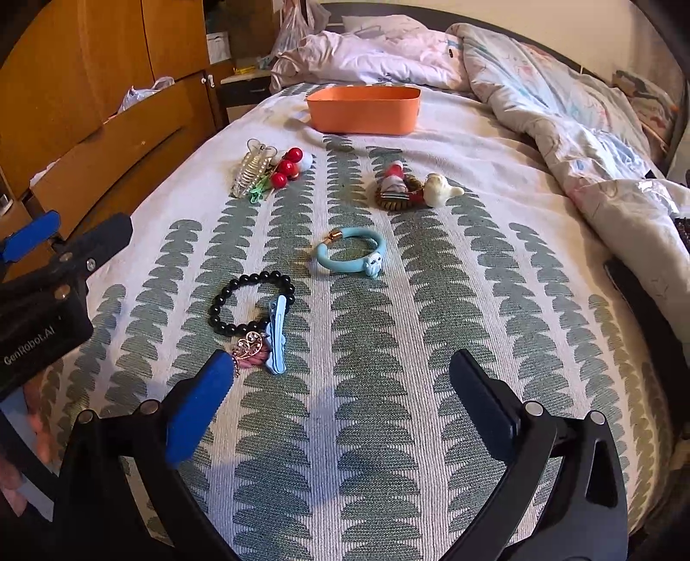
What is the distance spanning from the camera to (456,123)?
1.542 ft

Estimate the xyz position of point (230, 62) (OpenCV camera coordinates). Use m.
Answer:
(-0.740, -1.445, 1.244)

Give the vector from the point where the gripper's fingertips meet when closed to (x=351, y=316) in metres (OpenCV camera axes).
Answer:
(0.007, -0.008, 0.067)

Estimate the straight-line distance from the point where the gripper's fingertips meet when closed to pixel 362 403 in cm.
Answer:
5.1

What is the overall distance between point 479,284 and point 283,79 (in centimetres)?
102.2

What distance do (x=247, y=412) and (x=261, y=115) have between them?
1.942 ft

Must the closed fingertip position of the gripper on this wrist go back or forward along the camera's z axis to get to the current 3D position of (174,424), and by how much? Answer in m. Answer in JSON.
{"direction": "back", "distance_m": 0.069}

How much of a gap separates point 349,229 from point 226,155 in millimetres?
277

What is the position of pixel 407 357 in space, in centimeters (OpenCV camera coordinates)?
(4.4, 5.3, 16.5)

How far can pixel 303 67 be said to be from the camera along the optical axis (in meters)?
0.726

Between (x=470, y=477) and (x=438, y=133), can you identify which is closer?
(x=470, y=477)

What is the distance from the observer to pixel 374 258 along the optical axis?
209 millimetres

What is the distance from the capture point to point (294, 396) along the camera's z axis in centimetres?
16.1

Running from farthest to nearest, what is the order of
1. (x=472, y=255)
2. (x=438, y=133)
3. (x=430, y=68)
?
(x=430, y=68)
(x=438, y=133)
(x=472, y=255)

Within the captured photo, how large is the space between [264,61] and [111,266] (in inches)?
63.96

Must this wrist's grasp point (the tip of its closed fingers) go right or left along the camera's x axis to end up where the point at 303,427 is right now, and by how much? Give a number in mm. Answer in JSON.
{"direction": "left", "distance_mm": 24}

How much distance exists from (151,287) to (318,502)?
0.231 metres

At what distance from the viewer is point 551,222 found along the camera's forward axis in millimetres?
250

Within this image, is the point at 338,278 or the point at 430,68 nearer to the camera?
the point at 338,278

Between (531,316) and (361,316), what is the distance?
0.452ft

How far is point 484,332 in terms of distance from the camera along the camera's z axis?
16.4cm

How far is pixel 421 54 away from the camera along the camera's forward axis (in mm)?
699

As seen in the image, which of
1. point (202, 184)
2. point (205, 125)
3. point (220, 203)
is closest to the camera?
point (220, 203)

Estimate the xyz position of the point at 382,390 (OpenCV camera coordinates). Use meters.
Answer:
(0.027, 0.071, 0.157)

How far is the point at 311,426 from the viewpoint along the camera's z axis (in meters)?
0.146

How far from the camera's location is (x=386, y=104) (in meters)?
0.349

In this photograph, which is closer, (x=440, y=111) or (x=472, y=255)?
(x=472, y=255)
